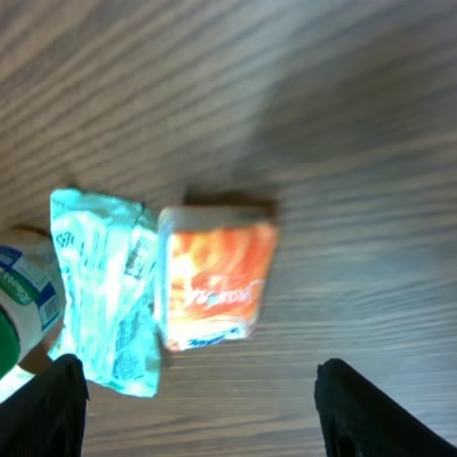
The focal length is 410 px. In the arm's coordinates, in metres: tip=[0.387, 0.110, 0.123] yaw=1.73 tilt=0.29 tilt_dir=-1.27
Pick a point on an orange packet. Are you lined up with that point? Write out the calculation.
Orange packet: pixel (217, 239)
Spot straight below the gripper: (285, 186)
Error right in the image ≈ -0.024 m
Error up in the image ≈ -0.014 m
Image right, in the arm's axes = (cos(yaw), sin(yaw)) = (cos(1.73), sin(1.73)) = (-0.159, 0.987)
Image up, in the arm's axes = (-sin(yaw), cos(yaw)) = (-0.987, -0.159)
Move = error right × image right + error up × image up = -0.024 × (-0.159, 0.987) + (-0.014) × (-0.987, -0.159) = (0.018, -0.021) m
Goal = tip + move = (0.387, 0.110) + (0.018, -0.021) = (0.405, 0.089) m
Length of the move = √(0.018² + (-0.021)²) = 0.028 m
Lined up (within 0.02 m)? 0.028 ≥ 0.02, so no
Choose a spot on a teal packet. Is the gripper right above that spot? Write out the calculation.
Teal packet: pixel (102, 224)
Spot straight below the gripper: (285, 186)
Error right in the image ≈ -0.095 m
Error up in the image ≈ -0.026 m
Image right, in the arm's axes = (cos(yaw), sin(yaw)) = (cos(1.73), sin(1.73)) = (-0.159, 0.987)
Image up, in the arm's axes = (-sin(yaw), cos(yaw)) = (-0.987, -0.159)
Move = error right × image right + error up × image up = -0.095 × (-0.159, 0.987) + (-0.026) × (-0.987, -0.159) = (0.041, -0.090) m
Goal = tip + move = (0.387, 0.110) + (0.041, -0.090) = (0.428, 0.020) m
Length of the move = √(0.041² + (-0.090)²) = 0.099 m
Lined up (within 0.02 m)? 0.099 ≥ 0.02, so no
